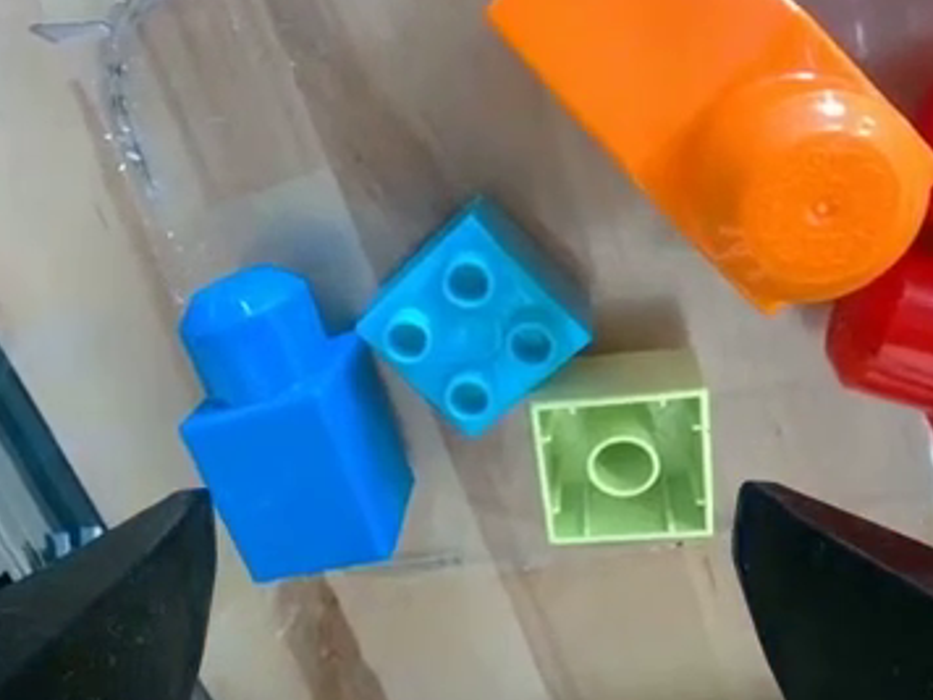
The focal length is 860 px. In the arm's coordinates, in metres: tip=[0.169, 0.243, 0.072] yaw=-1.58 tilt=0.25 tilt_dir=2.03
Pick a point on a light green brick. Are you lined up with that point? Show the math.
Light green brick: at (619, 415)
Where the gripper would land: (540, 358)
Error right in the image ≈ 0.016 m
Error up in the image ≈ -0.013 m
Image right, in the arm's axes = (cos(yaw), sin(yaw)) = (cos(-1.58), sin(-1.58)) = (-0.009, -1.000)
Image up, in the arm's axes = (-sin(yaw), cos(yaw)) = (1.000, -0.009)
Move = error right × image right + error up × image up = 0.016 × (-0.009, -1.000) + (-0.013) × (1.000, -0.009) = (-0.013, -0.016) m
New position = tip + move = (0.169, 0.243) + (-0.013, -0.016) = (0.156, 0.227) m
Distance to move = √((-0.013)² + (-0.016)²) = 0.021 m
Lined up (within 0.02 m)? 0.021 ≥ 0.02, so no
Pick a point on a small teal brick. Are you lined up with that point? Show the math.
Small teal brick: at (475, 323)
Where the gripper would land: (540, 358)
Error right in the image ≈ -0.012 m
Error up in the image ≈ 0.005 m
Image right, in the arm's axes = (cos(yaw), sin(yaw)) = (cos(-1.58), sin(-1.58)) = (-0.009, -1.000)
Image up, in the arm's axes = (-sin(yaw), cos(yaw)) = (1.000, -0.009)
Move = error right × image right + error up × image up = -0.012 × (-0.009, -1.000) + 0.005 × (1.000, -0.009) = (0.005, 0.012) m
New position = tip + move = (0.169, 0.243) + (0.005, 0.012) = (0.174, 0.255) m
Distance to move = √(0.005² + 0.012²) = 0.013 m
Lined up (within 0.02 m)? 0.013 < 0.02, so yes
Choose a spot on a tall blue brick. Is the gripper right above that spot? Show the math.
Tall blue brick: at (294, 436)
Where the gripper would land: (540, 358)
Error right in the image ≈ -0.044 m
Error up in the image ≈ -0.016 m
Image right, in the arm's axes = (cos(yaw), sin(yaw)) = (cos(-1.58), sin(-1.58)) = (-0.009, -1.000)
Image up, in the arm's axes = (-sin(yaw), cos(yaw)) = (1.000, -0.009)
Move = error right × image right + error up × image up = -0.044 × (-0.009, -1.000) + (-0.016) × (1.000, -0.009) = (-0.016, 0.044) m
New position = tip + move = (0.169, 0.243) + (-0.016, 0.044) = (0.153, 0.287) m
Distance to move = √((-0.016)² + 0.044²) = 0.047 m
Lined up (within 0.02 m)? 0.047 ≥ 0.02, so no
